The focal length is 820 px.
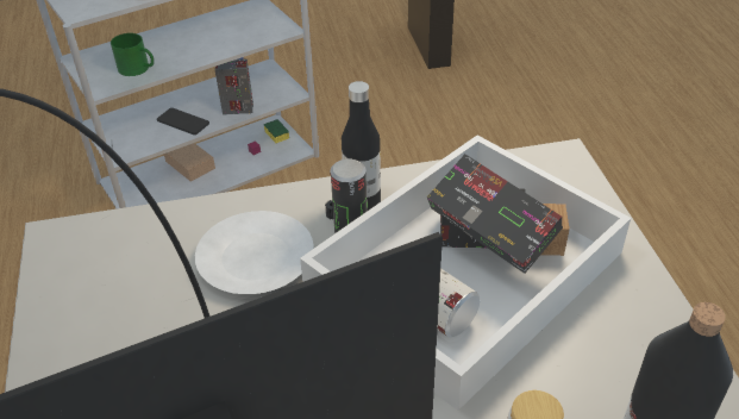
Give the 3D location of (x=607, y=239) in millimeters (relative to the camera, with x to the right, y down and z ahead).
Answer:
(350, 45, 1184)

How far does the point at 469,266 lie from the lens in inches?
49.22

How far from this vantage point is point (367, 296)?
29.70 inches

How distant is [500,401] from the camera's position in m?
1.069

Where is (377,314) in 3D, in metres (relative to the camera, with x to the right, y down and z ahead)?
(0.008, 0.101, 0.779)

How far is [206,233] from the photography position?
1.297 metres

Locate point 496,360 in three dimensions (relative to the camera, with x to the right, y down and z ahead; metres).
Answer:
(0.170, 0.201, 1.078)

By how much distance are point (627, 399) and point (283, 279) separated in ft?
1.701

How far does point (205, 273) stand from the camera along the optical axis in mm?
1235

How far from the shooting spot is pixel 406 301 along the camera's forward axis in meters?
0.787

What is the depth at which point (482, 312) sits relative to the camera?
3.873 ft

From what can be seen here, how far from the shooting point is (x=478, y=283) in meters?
1.222

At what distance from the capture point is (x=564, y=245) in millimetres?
1247
